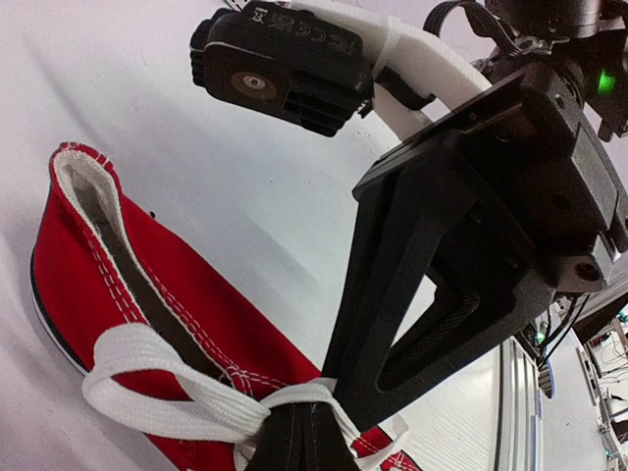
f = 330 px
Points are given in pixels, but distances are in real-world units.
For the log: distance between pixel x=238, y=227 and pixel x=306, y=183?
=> 9.1 centimetres
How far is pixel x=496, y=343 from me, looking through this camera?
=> 9.1 centimetres
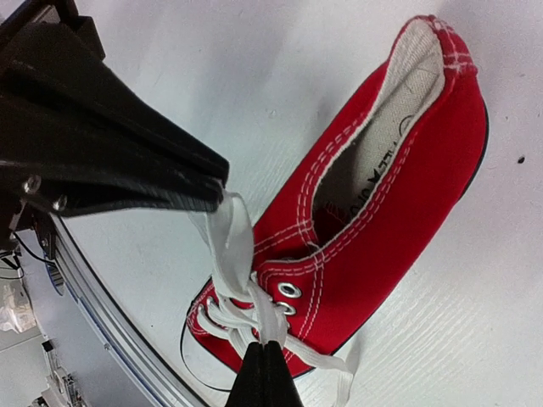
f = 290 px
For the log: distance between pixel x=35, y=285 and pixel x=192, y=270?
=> 61.3 centimetres
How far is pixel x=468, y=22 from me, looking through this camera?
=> 10.3 centimetres
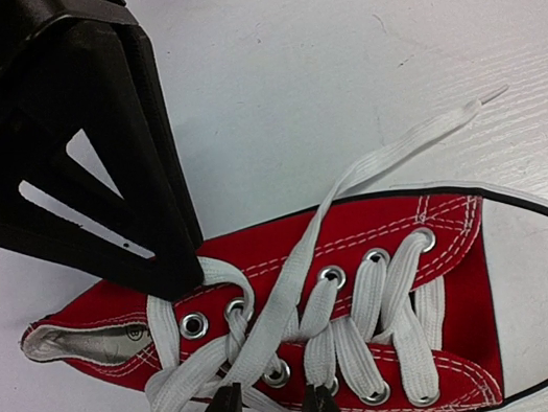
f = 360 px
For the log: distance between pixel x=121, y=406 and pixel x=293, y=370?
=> 16.1 centimetres
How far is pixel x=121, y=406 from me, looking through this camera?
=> 19.3 centimetres
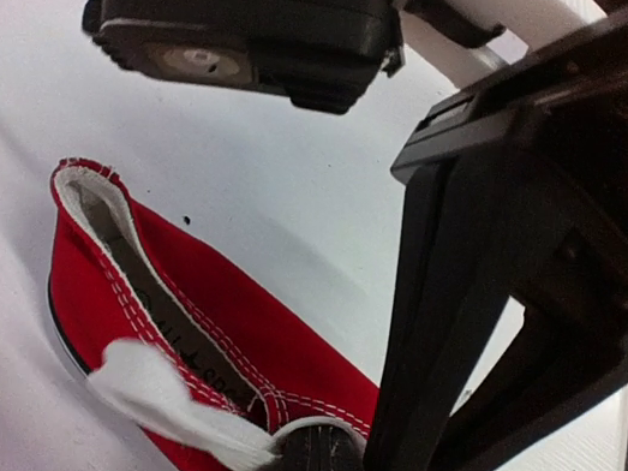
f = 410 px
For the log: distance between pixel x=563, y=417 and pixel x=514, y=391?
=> 1.4 centimetres
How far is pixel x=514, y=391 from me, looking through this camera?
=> 8.3 centimetres
